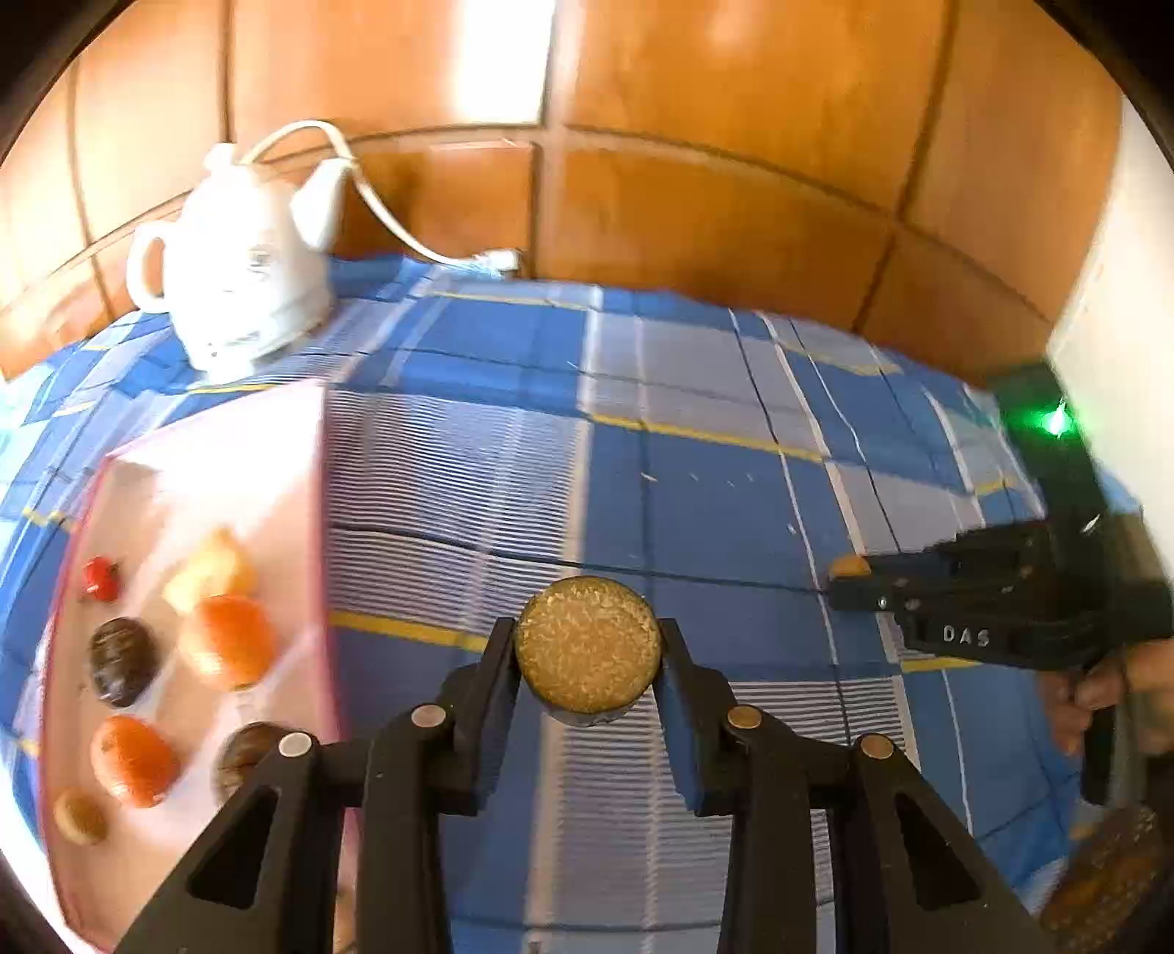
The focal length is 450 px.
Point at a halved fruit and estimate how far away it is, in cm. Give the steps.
Location: (588, 643)
Endpoints: (530, 687), (651, 607)
Size in pixels = √((651 − 530)² + (687 − 607)²) = 145 px
True size ≈ 3.4 cm
Depth = focal length × true size ÷ size in pixels = 450 × 3.4 ÷ 145 = 10.6 cm
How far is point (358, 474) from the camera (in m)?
0.221
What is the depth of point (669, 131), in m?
0.299
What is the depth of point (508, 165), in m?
0.333
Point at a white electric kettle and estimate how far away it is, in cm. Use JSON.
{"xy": [234, 295], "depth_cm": 22.8}
